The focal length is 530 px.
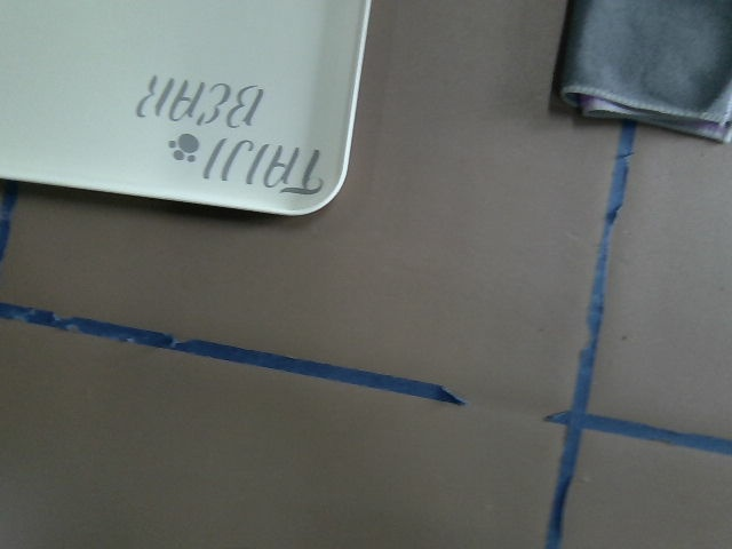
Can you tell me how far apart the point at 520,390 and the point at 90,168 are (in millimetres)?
318

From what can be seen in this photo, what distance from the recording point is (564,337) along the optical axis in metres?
0.347

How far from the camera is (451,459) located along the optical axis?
1.119 feet

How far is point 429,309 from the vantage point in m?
0.348

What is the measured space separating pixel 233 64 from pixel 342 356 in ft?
0.683

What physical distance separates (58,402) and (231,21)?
0.277 m

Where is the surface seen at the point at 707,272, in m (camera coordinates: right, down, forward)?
(0.225, 0.000, 0.350)

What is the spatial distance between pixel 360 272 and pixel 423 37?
166 mm

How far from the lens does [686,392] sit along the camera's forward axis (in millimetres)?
345

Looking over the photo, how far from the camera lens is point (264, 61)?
14.01 inches

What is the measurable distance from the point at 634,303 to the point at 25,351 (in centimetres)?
40.0

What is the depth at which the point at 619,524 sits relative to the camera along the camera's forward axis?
339 millimetres

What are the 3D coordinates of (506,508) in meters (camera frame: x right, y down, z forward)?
(0.089, 0.151, 0.339)

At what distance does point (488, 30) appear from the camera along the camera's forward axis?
36.0cm

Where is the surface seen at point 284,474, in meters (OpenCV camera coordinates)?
(-0.053, 0.129, 0.340)

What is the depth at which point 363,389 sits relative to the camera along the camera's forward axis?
0.344m

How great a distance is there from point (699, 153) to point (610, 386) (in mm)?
168

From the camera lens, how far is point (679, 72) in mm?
346
